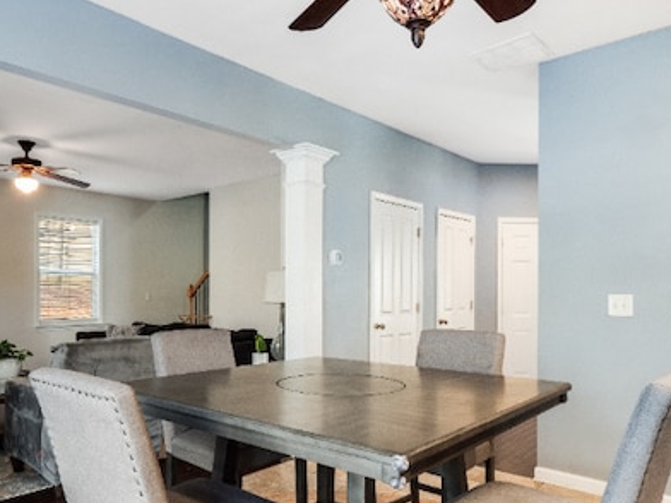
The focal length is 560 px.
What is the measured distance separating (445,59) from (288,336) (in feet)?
6.83

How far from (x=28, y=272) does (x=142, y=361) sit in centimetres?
451

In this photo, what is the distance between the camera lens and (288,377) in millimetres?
2221

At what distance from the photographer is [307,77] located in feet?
12.2

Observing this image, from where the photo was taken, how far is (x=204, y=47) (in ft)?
10.6

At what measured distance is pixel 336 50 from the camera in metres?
3.33

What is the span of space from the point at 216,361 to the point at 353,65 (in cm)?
203

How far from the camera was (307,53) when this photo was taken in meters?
3.36

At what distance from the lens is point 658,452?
1.33 metres

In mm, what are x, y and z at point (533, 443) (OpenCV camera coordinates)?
(1477, 1460, 4316)

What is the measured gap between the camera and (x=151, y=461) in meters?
1.18

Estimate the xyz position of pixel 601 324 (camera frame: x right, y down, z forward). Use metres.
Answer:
(1.52, 0.43, 3.38)

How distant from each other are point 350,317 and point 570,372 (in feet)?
5.22

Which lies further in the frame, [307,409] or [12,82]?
[12,82]

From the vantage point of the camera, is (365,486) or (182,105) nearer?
(365,486)

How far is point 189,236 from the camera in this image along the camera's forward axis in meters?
8.15

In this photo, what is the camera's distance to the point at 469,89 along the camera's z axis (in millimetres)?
4015

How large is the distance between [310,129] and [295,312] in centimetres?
131

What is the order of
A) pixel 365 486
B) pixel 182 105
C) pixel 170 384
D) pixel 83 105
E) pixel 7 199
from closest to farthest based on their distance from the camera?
pixel 365 486 → pixel 170 384 → pixel 182 105 → pixel 83 105 → pixel 7 199

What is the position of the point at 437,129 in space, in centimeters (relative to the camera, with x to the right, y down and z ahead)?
(85, -104, 495)

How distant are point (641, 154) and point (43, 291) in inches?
271

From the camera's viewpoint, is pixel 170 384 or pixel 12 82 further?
pixel 12 82

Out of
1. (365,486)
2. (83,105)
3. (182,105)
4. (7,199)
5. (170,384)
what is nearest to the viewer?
(365,486)
